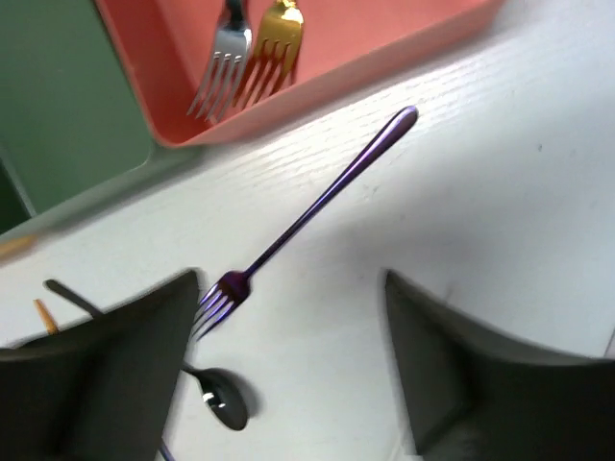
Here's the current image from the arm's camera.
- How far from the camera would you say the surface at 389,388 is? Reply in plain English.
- It's about 0.263 m away.
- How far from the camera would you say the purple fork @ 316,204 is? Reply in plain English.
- It's about 0.244 m away.
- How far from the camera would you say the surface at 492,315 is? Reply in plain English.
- It's about 0.231 m away.
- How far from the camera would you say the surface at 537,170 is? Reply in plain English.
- It's about 0.206 m away.
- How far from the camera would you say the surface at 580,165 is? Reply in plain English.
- It's about 0.200 m away.
